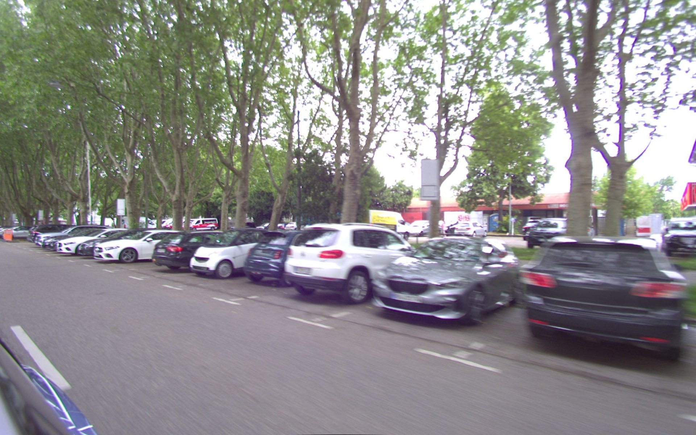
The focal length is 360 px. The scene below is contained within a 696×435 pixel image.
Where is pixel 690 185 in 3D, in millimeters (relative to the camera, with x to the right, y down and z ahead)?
(72235, -6325, 75012)

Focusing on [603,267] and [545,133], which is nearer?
[603,267]

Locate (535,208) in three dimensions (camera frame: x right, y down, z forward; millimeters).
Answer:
(20407, -752, 38237)

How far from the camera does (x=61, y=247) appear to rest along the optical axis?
18060 mm

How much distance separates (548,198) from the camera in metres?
40.4

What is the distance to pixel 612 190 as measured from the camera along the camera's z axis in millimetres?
31703

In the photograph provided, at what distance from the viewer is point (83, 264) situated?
15.1 metres

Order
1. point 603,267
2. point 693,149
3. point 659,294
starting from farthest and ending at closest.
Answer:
1. point 693,149
2. point 603,267
3. point 659,294

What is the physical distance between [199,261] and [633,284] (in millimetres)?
10367

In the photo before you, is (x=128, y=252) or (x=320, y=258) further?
(x=128, y=252)

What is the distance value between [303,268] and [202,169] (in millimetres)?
38821

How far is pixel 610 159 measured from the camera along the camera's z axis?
1213 inches

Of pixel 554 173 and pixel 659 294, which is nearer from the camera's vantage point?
pixel 659 294

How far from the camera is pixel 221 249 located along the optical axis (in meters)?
11.0

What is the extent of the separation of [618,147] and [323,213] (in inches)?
1032

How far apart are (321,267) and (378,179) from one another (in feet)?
59.6

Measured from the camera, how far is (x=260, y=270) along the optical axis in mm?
9569

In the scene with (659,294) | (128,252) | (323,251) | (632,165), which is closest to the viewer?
(659,294)

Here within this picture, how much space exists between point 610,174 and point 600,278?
33.3 metres

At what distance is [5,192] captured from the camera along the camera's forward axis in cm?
7179

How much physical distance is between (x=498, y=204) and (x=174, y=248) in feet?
109

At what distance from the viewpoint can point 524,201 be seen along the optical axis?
40.9 m

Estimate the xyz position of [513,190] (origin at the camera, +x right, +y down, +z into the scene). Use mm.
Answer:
(16970, -2500, 35812)
